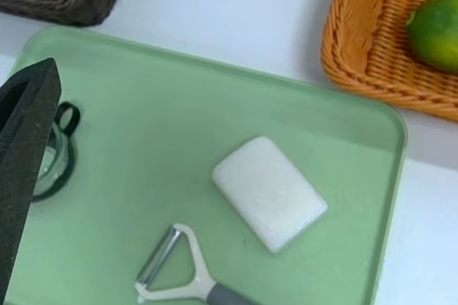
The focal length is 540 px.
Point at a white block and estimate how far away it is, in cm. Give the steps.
Position in the image: (270, 194)
Edges: (233, 151), (302, 231)
Apparent span = sqrt((302 - 233)^2 + (231 - 151)^2) = 106 px
Actual span: about 8.7 cm
Depth = focal length * actual span / apparent span = 540 * 8.7 / 106 = 44.3 cm
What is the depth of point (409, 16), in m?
0.52
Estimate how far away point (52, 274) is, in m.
0.46
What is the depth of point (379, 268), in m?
0.42
